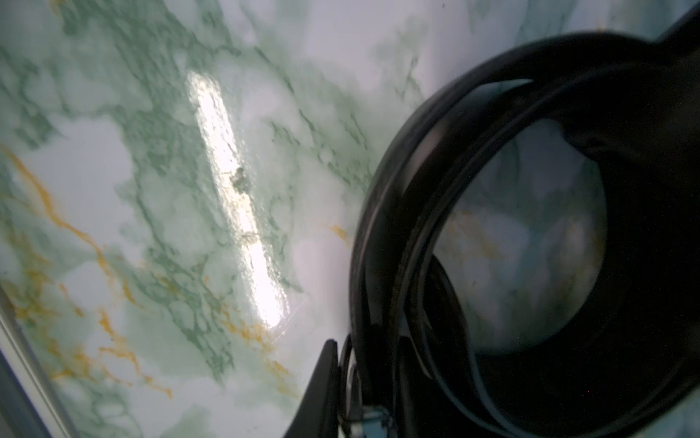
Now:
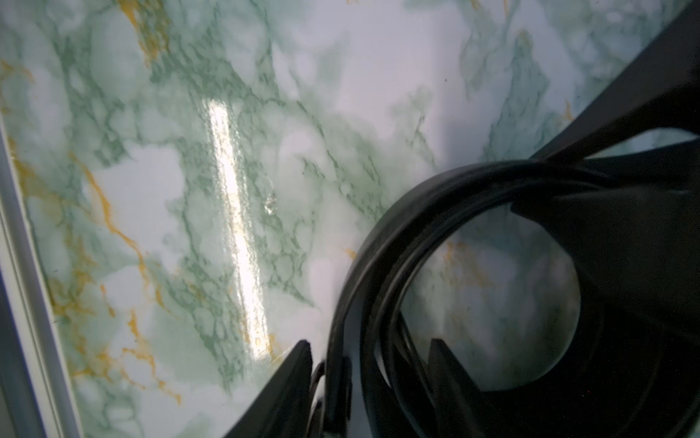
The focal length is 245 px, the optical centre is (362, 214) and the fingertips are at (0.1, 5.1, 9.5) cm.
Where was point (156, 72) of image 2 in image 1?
[69, 20]
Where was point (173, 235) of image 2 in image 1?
[131, 224]
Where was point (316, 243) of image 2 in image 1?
[297, 222]
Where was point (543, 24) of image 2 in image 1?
out of view
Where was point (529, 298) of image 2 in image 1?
[542, 267]
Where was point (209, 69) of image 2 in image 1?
[136, 11]
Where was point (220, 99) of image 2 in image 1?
[157, 51]
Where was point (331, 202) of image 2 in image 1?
[311, 172]
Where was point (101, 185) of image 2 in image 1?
[33, 171]
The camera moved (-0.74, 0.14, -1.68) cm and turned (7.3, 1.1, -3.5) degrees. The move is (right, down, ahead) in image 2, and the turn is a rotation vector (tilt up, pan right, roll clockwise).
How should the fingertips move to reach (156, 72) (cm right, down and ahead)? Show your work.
Same point in image 1: (69, 20)
Lens distortion: small
With the camera's turn undone = (69, 20) rotated by (-7.3, -1.1, 3.5) degrees = (95, 47)
Disparity in x = 95 - 156 = -61 px
Pixels from centre = 95 - 362 = -267 px
Depth = (focal length · move right - pixels from centre · move ahead) / disparity = (245 · (-0.74) - (-267) · (-1.68)) / (-61) = (-181.3 - 448.56) / (-61) = -629.86 / (-61) = 10.3 cm
Right of the camera ≈ -8.7 cm
Down from the camera ≈ -5.6 cm
Offset = (right, down, depth) - fingertips = (-8.7, -5.6, 10.3) - (0.1, 5.1, 9.5) = (-8.8, -10.7, 0.8) cm
Is that point where the fingertips would close? no
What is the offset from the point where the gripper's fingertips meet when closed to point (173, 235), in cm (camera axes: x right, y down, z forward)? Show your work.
Same point in image 1: (131, 224)
Lens distortion: small
With the camera's turn undone = (131, 224) rotated by (-7.3, -1.1, 3.5) degrees = (118, 241)
Disparity in x = 118 - 173 = -55 px
Pixels from centre = 118 - 362 = -244 px
Depth = (focal length · move right - pixels from centre · move ahead) / disparity = (245 · (-0.74) - (-244) · (-1.68)) / (-55) = (-181.3 - 409.92) / (-55) = -591.22 / (-55) = 10.7 cm
Right of the camera = (x - centre x) · depth / focal length = (173 - 362) · 10.7 / 245 = -8.3 cm
Down from the camera = (y - centre y) · depth / focal length = (235 - 214) · 10.7 / 245 = 0.9 cm
Offset = (right, down, depth) - fingertips = (-8.3, 0.9, 10.7) - (0.1, 5.1, 9.5) = (-8.4, -4.2, 1.2) cm
Is that point where the fingertips would close? no
